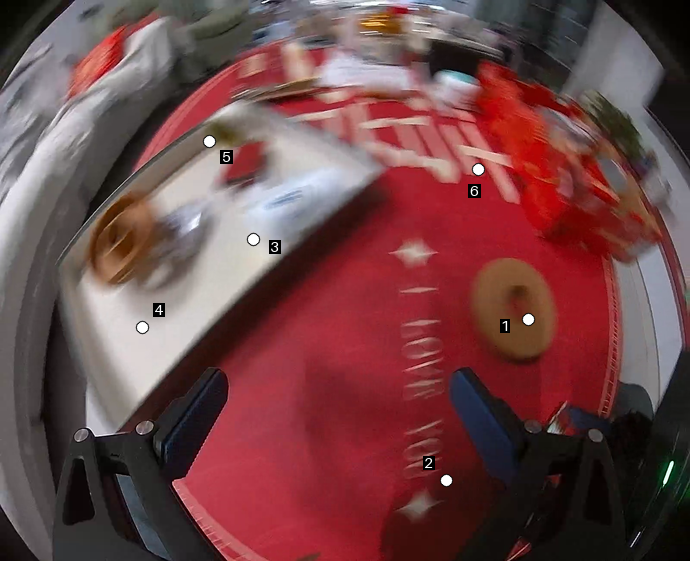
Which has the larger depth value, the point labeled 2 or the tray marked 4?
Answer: tray marked 4
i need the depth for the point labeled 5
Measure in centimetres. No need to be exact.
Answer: 24
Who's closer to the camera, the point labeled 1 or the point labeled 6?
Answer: point labeled 1
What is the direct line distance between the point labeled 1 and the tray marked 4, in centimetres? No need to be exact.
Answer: 30
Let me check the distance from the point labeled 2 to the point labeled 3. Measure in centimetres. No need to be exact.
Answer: 23
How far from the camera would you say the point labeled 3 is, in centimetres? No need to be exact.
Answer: 20
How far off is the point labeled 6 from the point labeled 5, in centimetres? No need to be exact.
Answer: 31
